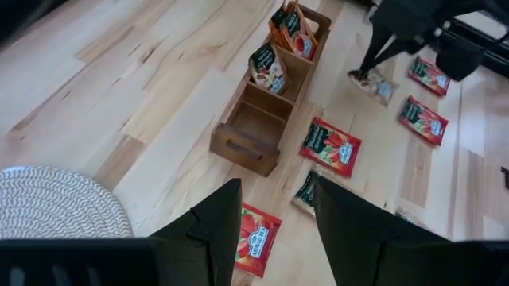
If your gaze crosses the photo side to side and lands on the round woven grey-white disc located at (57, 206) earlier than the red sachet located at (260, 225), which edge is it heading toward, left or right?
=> right
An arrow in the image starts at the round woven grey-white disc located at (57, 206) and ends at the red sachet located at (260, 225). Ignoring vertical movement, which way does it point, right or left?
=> right
